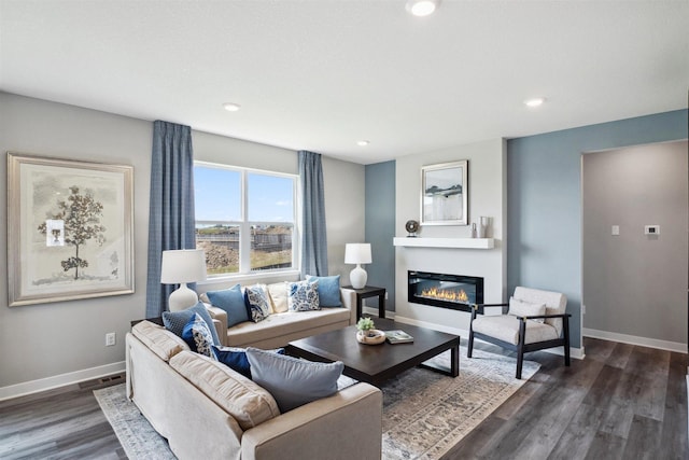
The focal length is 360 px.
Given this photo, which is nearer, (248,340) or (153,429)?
(153,429)

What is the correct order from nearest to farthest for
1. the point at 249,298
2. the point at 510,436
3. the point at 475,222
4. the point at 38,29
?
the point at 38,29 < the point at 510,436 < the point at 249,298 < the point at 475,222

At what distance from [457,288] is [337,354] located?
2.54 m

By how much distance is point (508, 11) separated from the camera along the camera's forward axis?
1.86m

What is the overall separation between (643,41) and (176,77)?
3087mm

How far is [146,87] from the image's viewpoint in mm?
2855

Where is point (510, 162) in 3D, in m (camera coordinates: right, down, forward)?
(2.10, -0.86, 4.52)

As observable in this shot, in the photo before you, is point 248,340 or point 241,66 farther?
point 248,340

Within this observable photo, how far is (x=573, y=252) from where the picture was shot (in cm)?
402

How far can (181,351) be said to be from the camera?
211cm

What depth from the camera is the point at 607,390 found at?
3137mm

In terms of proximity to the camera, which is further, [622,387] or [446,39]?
[622,387]

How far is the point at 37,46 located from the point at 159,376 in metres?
2.16

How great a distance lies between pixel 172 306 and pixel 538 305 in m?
3.69

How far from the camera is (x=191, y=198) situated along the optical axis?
3.94 meters

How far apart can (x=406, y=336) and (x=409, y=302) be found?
214 centimetres

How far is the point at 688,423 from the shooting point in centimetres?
250

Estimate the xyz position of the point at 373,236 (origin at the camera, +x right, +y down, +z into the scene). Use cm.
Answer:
(49, 11, 611)

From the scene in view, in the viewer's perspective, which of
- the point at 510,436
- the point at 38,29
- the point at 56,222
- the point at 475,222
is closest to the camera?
the point at 38,29

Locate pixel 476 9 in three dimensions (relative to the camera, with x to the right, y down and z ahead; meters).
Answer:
(0.68, -1.14, 1.84)

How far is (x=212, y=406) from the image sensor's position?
1.57m

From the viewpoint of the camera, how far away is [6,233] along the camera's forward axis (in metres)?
2.94

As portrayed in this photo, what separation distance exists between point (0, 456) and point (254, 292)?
2.24 meters
